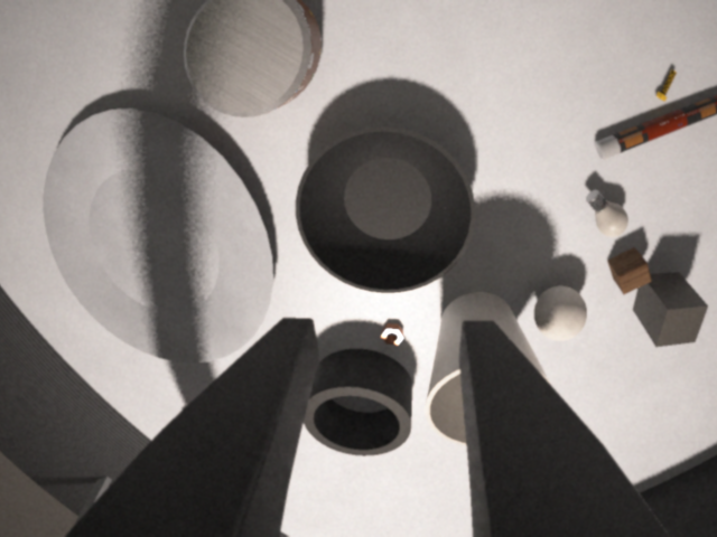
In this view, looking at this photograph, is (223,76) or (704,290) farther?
(704,290)

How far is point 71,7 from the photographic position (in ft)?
0.811

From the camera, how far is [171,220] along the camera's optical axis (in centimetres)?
32.8

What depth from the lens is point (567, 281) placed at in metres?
0.312

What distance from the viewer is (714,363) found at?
33.4 centimetres

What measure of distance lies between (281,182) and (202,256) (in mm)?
98

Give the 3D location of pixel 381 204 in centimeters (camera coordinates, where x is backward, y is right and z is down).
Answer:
(-29.8, 1.6, -4.5)

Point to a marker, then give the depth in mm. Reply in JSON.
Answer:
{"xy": [668, 123], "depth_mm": 225}

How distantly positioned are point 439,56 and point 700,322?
0.279 meters

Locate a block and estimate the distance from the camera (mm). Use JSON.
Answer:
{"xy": [630, 271], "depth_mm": 272}

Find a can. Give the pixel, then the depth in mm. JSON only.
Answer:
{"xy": [251, 54], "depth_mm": 227}

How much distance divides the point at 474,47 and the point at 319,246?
0.168m

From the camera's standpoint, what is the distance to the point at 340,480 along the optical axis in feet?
1.604

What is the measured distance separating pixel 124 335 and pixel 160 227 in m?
0.136

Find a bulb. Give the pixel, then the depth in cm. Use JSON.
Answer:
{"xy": [607, 215], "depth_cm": 25.9}

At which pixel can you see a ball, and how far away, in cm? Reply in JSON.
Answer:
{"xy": [560, 313], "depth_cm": 28.4}

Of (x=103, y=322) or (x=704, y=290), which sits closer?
(x=704, y=290)

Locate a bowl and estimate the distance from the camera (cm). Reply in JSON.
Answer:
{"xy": [384, 209], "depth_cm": 30.0}

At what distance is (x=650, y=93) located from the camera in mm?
229

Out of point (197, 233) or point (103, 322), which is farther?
point (103, 322)

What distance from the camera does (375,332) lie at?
0.361 m

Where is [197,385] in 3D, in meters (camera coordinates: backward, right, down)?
(-0.431, -0.176, 0.125)

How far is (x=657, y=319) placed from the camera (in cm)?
27.1
